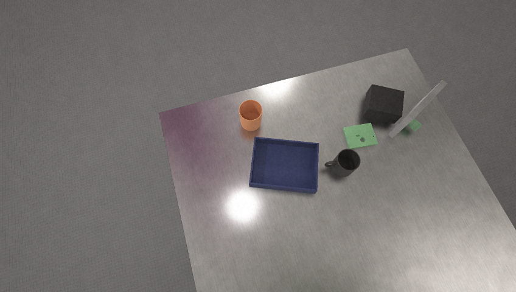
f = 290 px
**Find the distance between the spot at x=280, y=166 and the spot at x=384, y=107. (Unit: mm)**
466

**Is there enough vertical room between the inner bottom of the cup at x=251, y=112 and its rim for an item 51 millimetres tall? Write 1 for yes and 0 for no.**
1

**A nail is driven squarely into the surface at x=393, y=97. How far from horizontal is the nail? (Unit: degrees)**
90

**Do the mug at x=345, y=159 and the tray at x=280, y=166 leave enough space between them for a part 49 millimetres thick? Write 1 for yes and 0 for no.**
0

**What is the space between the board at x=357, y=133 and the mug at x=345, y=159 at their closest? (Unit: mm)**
36

